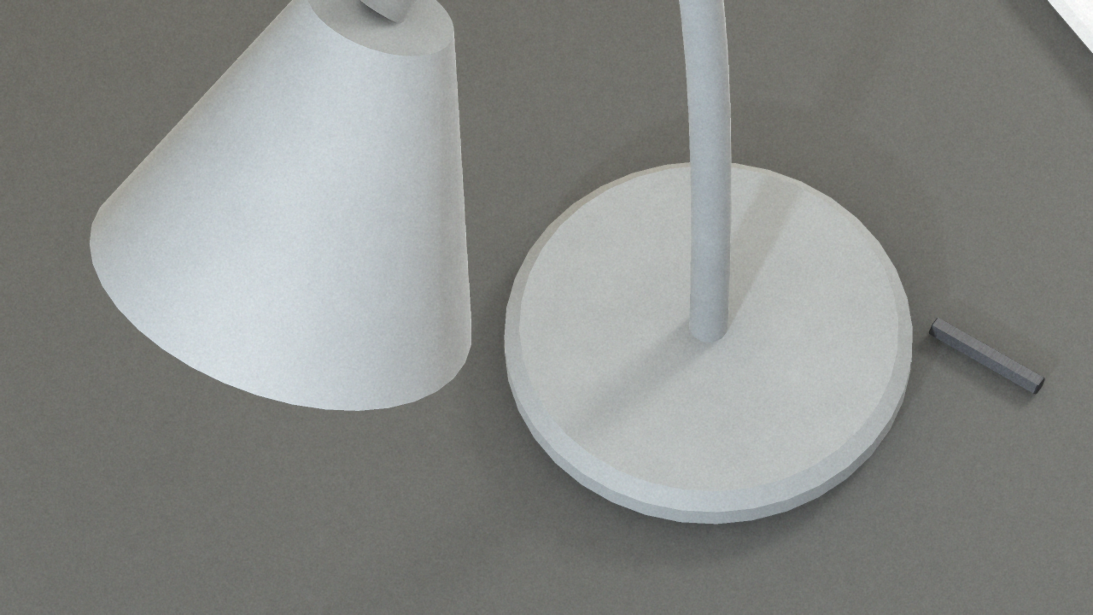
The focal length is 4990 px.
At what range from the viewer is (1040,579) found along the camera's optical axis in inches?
64.19

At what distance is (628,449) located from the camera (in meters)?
1.64

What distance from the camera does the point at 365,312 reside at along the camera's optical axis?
1297 millimetres

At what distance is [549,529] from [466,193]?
0.439ft

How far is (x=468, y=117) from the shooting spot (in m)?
1.73

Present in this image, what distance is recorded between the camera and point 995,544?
1.64 m

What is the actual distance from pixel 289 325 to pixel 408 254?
0.04m

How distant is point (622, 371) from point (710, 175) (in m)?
0.11

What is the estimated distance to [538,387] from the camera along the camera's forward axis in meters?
1.65

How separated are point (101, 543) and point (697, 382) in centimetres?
20.3

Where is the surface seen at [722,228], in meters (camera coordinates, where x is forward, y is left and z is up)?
(1.596, -0.056, 0.025)

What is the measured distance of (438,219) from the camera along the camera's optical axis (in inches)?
51.37

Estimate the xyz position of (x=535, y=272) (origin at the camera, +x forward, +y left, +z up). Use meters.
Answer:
(1.671, 0.004, 0.012)

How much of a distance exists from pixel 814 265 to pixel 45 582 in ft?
0.91

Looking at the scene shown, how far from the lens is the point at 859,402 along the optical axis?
1645 mm

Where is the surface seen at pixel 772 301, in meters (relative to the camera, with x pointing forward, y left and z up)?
(1.665, -0.075, 0.002)

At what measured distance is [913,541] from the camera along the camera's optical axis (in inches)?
64.49
